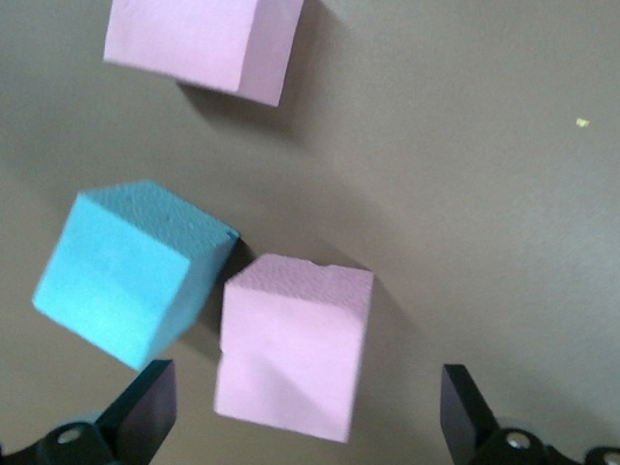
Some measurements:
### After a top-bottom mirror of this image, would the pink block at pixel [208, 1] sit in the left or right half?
left

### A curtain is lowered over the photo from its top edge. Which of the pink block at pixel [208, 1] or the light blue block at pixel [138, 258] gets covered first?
the pink block

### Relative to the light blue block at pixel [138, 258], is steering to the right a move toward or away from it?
away from

